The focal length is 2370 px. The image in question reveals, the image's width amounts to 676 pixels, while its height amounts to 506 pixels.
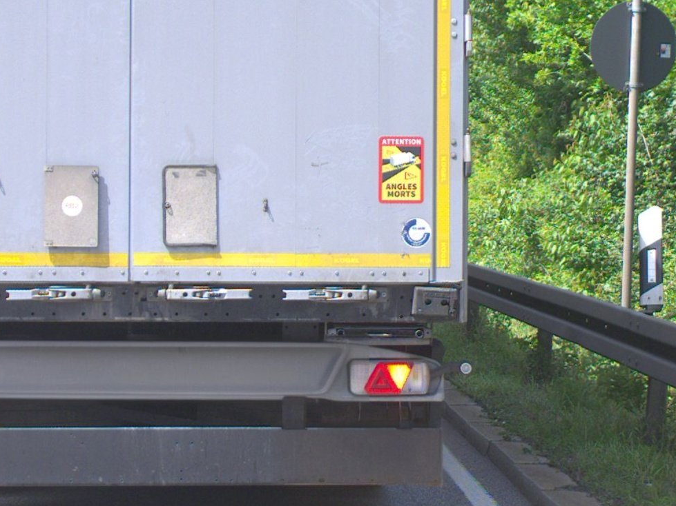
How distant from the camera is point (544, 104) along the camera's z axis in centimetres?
4017

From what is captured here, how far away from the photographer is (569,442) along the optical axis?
12774 millimetres

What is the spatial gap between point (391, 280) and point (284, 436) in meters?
1.32

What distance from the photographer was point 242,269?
8.81 meters

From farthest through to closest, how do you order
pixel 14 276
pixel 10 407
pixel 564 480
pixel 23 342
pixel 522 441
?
pixel 522 441 > pixel 564 480 > pixel 23 342 > pixel 10 407 > pixel 14 276

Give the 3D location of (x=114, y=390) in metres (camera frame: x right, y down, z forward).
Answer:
(-0.86, 0.52, 9.05)

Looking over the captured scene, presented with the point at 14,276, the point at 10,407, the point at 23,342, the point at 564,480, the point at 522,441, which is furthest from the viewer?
the point at 522,441

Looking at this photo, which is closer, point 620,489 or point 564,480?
point 620,489

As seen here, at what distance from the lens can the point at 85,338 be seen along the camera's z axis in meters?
12.3

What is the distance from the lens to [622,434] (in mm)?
12770

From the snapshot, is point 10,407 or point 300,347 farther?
point 300,347

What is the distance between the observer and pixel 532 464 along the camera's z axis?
12119mm

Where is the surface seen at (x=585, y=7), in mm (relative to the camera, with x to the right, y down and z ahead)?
(2820, -2790, 27016)

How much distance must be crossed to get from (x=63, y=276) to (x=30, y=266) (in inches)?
5.1

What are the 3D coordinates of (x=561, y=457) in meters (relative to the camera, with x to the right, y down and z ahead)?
(1.15, 1.05, 12.29)

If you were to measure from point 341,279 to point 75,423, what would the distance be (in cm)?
164

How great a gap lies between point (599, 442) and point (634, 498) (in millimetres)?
1857

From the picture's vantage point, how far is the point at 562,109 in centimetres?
3670

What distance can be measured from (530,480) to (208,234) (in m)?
3.38

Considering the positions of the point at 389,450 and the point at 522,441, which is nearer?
the point at 389,450

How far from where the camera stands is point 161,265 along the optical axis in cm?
878

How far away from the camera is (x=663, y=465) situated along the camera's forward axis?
11.3 metres

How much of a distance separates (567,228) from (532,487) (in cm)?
1826
